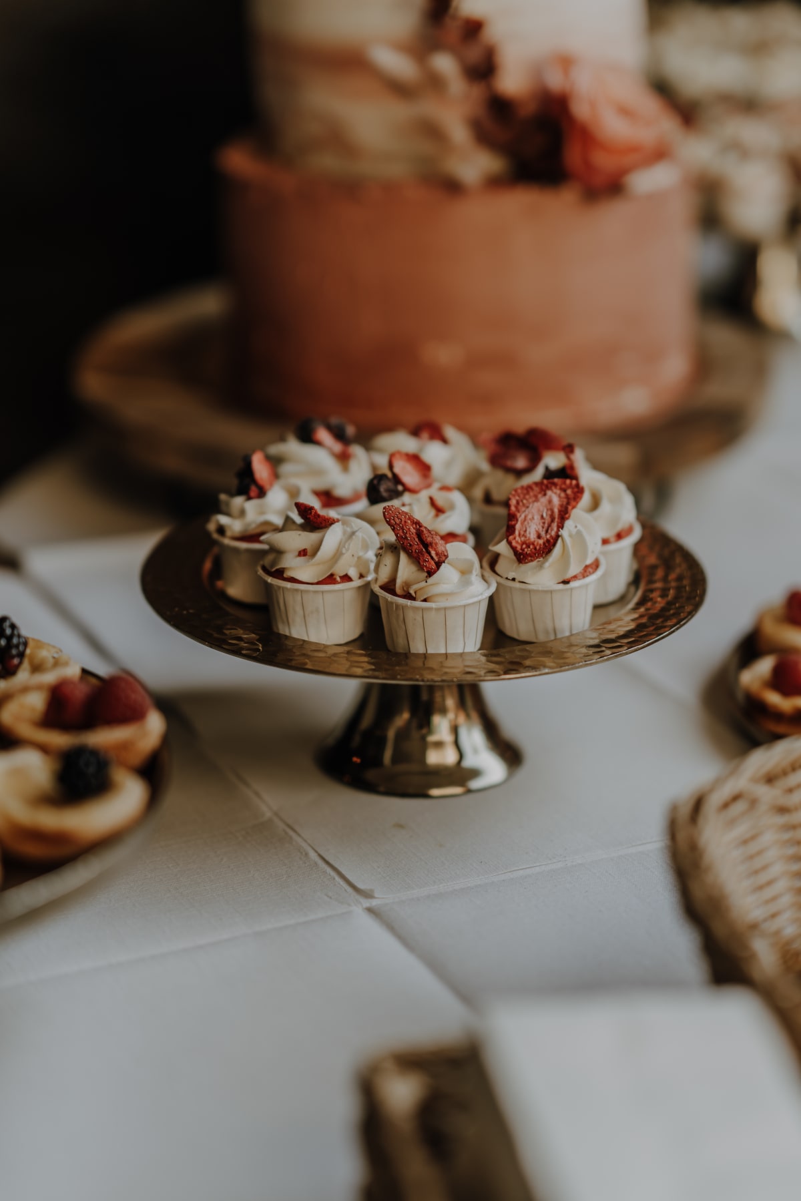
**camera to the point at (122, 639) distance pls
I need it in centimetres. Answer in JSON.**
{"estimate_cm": 102.5}

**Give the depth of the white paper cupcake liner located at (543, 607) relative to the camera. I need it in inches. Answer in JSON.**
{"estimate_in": 31.0}

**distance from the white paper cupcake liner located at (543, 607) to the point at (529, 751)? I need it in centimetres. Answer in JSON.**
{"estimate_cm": 13.7}

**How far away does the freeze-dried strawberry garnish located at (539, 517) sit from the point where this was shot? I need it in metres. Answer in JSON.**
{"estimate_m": 0.799}

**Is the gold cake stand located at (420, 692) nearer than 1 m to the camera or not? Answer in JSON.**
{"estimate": true}

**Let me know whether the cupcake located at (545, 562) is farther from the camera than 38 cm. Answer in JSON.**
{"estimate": true}

